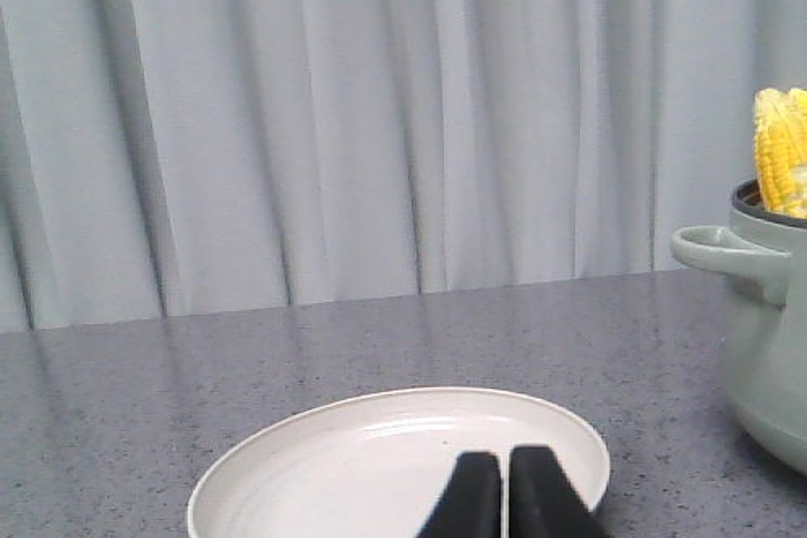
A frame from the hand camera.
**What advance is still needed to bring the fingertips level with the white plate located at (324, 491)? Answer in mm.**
248

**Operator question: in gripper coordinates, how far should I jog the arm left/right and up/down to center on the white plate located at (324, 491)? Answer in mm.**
83 left; 171 down

